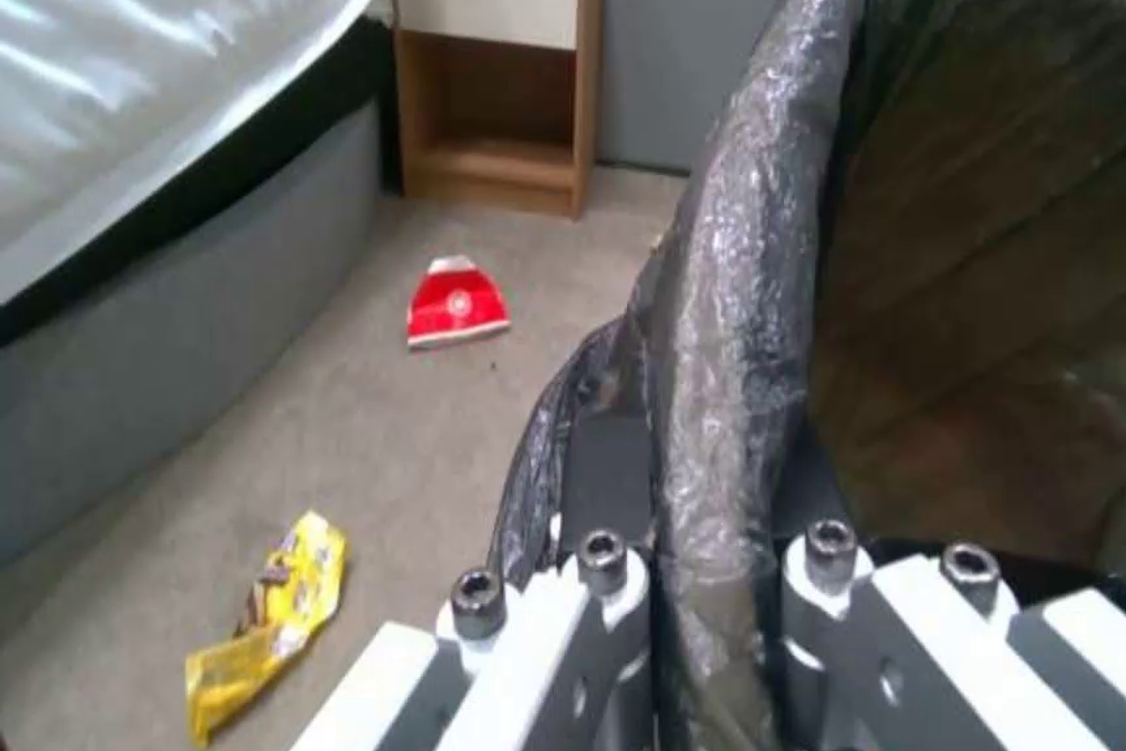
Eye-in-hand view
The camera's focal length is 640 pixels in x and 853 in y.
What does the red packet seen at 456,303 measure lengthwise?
around 15.0 centimeters
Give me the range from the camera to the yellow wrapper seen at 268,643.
around 57.9 centimeters
